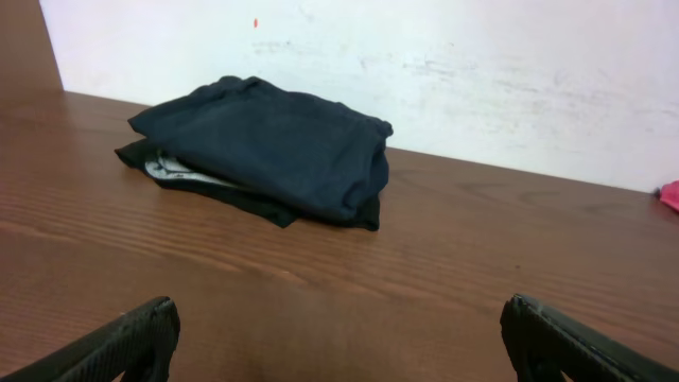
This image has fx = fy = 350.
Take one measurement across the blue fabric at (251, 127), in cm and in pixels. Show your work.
True size: about 26.6 cm
Edges: (178, 98), (386, 182)
Size in pixels = sqrt((386 - 178)^2 + (182 - 98)^2) = 224 px
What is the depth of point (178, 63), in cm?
57.3
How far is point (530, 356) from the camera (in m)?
0.08
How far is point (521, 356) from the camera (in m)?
0.09
